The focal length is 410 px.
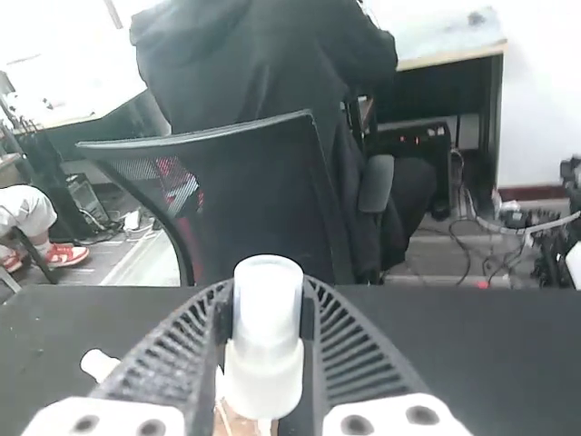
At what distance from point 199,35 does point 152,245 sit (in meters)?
1.724

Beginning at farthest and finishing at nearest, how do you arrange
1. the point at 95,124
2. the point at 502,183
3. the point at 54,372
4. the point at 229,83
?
the point at 95,124 → the point at 502,183 → the point at 229,83 → the point at 54,372

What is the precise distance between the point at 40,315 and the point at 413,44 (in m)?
1.346

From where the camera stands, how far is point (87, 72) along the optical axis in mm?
2200

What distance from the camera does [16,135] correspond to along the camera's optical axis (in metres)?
2.120

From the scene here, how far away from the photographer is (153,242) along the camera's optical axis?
2206 millimetres

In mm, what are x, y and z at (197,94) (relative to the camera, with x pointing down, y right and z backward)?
(-197, -145, -680)

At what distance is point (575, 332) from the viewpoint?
1.316 feet

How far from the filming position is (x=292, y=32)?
0.623 metres

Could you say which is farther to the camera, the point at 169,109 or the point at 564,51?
the point at 564,51

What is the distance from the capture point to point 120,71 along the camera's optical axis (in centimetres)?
218.3

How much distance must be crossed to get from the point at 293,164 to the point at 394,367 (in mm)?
610

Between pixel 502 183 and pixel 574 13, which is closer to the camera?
pixel 574 13

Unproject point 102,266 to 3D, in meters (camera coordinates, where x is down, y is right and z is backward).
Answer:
(0.276, -0.954, -2.149)

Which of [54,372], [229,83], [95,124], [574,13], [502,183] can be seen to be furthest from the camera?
[95,124]

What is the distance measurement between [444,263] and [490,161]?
536mm

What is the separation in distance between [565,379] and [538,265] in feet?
3.601

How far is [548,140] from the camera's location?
5.123 ft

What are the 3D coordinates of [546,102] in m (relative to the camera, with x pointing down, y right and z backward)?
(-0.402, 0.942, -1.491)

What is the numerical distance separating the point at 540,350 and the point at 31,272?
8.232 ft

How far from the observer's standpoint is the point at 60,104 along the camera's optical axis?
221.7 cm

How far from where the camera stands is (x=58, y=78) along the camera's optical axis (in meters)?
2.228

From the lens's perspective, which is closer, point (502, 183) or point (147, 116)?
point (502, 183)
